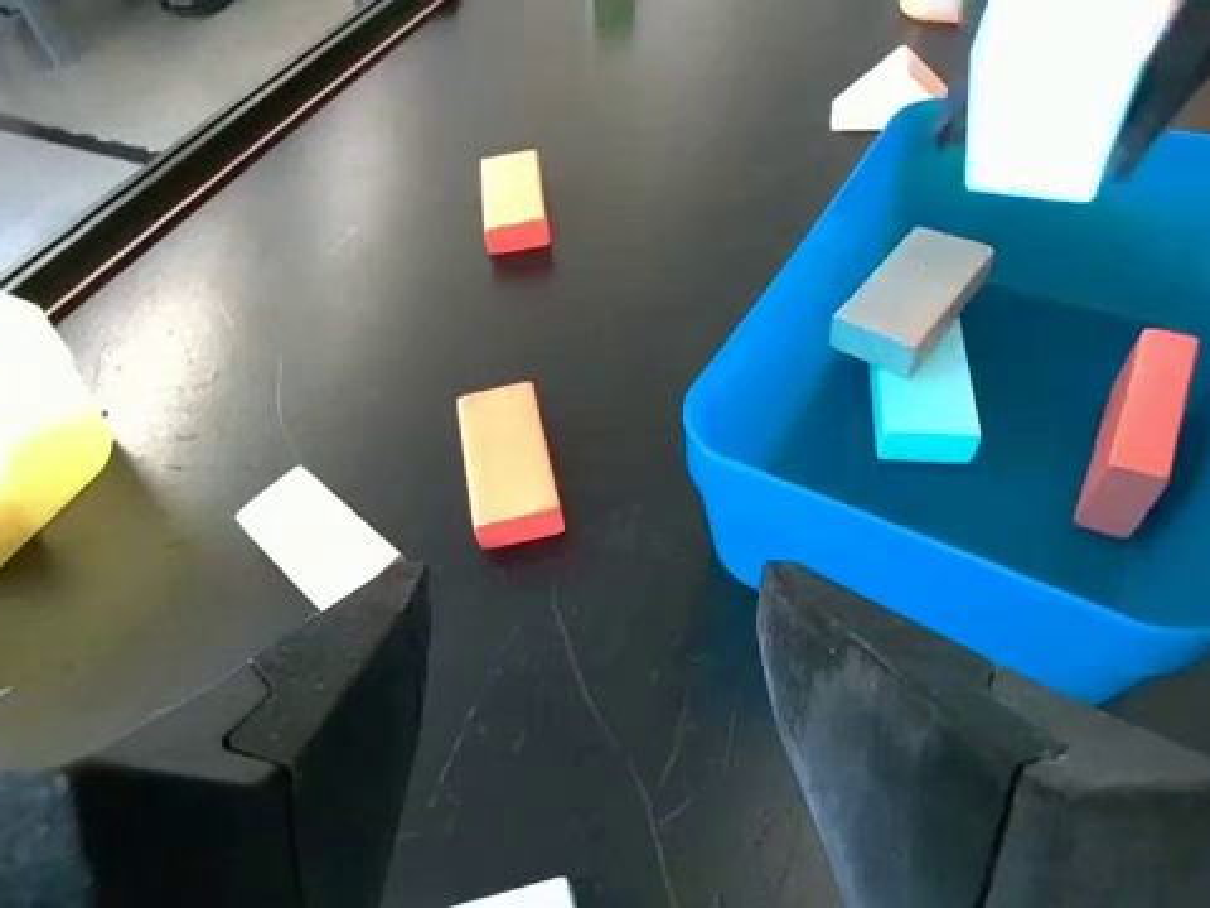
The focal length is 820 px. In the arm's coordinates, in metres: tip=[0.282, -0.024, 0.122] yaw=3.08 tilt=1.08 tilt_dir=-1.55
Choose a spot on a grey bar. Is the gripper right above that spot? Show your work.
Grey bar: at (916, 298)
Where the gripper would land: (649, 871)
Error right in the image ~ 0.104 m
Error up in the image ~ 0.160 m
Image right, in the arm's axes = (cos(yaw), sin(yaw)) = (cos(3.08), sin(3.08)) = (-0.998, 0.062)
Image up, in the arm's axes = (-sin(yaw), cos(yaw)) = (-0.062, -0.998)
Move = error right * image right + error up * image up = 0.104 * (-0.998, 0.062) + 0.160 * (-0.062, -0.998) = (-0.114, -0.153) m
Target = tip + move = (0.282, -0.024) + (-0.114, -0.153) = (0.168, -0.177) m
Distance to move = sqrt((-0.114)**2 + (-0.153)**2) = 0.191 m
Lined up (within 0.02 m)? 0.191 >= 0.02, so no
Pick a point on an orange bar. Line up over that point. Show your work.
Orange bar: at (510, 465)
Where the gripper would land: (649, 871)
Error right in the image ~ -0.035 m
Error up in the image ~ 0.123 m
Image right, in the arm's axes = (cos(yaw), sin(yaw)) = (cos(3.08), sin(3.08)) = (-0.998, 0.062)
Image up, in the arm's axes = (-sin(yaw), cos(yaw)) = (-0.062, -0.998)
Move = error right * image right + error up * image up = -0.035 * (-0.998, 0.062) + 0.123 * (-0.062, -0.998) = (0.027, -0.125) m
Target = tip + move = (0.282, -0.024) + (0.027, -0.125) = (0.309, -0.149) m
Distance to move = sqrt(0.027**2 + (-0.125)**2) = 0.128 m
Lined up already (within 0.02 m)? 0.128 >= 0.02, so no
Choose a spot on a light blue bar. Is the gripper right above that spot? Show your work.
Light blue bar: at (928, 407)
Where the gripper would land: (649, 871)
Error right in the image ~ 0.101 m
Error up in the image ~ 0.125 m
Image right, in the arm's axes = (cos(yaw), sin(yaw)) = (cos(3.08), sin(3.08)) = (-0.998, 0.062)
Image up, in the arm's axes = (-sin(yaw), cos(yaw)) = (-0.062, -0.998)
Move = error right * image right + error up * image up = 0.101 * (-0.998, 0.062) + 0.125 * (-0.062, -0.998) = (-0.109, -0.118) m
Target = tip + move = (0.282, -0.024) + (-0.109, -0.118) = (0.173, -0.142) m
Distance to move = sqrt((-0.109)**2 + (-0.118)**2) = 0.161 m
Lined up (within 0.02 m)? 0.161 >= 0.02, so no
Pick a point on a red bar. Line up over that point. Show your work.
Red bar: at (1138, 435)
Where the gripper would land: (649, 871)
Error right in the image ~ 0.149 m
Error up in the image ~ 0.099 m
Image right, in the arm's axes = (cos(yaw), sin(yaw)) = (cos(3.08), sin(3.08)) = (-0.998, 0.062)
Image up, in the arm's axes = (-sin(yaw), cos(yaw)) = (-0.062, -0.998)
Move = error right * image right + error up * image up = 0.149 * (-0.998, 0.062) + 0.099 * (-0.062, -0.998) = (-0.155, -0.090) m
Target = tip + move = (0.282, -0.024) + (-0.155, -0.090) = (0.127, -0.114) m
Distance to move = sqrt((-0.155)**2 + (-0.090)**2) = 0.179 m
Lined up already (within 0.02 m)? 0.179 >= 0.02, so no
